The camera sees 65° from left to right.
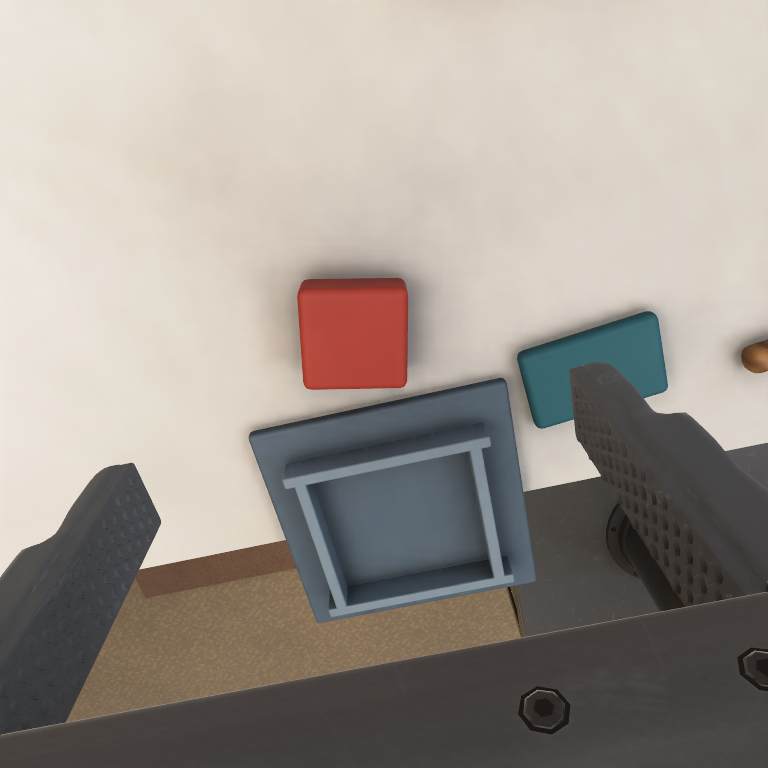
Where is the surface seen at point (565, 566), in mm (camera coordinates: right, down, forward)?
(256, 258, 846)

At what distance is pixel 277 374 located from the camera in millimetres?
245

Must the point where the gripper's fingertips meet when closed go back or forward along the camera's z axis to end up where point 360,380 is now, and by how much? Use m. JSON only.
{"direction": "forward", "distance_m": 0.074}

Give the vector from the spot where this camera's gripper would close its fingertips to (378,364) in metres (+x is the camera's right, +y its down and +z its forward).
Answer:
(0.005, -0.024, 0.071)

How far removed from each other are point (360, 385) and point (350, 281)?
39mm

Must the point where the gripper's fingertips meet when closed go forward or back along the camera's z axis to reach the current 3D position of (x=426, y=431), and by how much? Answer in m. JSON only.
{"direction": "forward", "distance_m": 0.098}

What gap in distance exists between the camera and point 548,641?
6.3cm

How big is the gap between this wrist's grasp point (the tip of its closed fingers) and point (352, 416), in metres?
0.094

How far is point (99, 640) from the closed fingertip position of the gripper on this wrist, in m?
0.069

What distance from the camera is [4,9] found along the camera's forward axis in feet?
0.620

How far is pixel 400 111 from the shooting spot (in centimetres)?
20.5

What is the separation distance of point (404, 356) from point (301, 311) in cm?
4.1

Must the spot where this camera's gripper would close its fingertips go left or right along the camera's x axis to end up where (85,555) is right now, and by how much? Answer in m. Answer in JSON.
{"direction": "left", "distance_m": 0.055}

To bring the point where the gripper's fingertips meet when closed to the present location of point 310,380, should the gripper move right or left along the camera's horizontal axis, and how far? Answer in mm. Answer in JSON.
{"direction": "left", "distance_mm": 20}

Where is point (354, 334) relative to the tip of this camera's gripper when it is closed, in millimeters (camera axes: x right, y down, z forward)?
(-3, -35, 66)

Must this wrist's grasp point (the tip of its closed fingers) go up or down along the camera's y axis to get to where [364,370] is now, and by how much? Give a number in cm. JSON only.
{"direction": "up", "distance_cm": 2.2}

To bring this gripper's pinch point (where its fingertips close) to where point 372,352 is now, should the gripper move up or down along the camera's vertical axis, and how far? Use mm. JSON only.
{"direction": "up", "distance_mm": 28}

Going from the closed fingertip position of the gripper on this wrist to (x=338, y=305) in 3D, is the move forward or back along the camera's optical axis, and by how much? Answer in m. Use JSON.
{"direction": "forward", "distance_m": 0.061}

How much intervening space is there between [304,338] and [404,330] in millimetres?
37

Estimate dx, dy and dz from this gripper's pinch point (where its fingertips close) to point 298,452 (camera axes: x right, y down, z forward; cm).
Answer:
(-2.9, 1.2, 10.0)
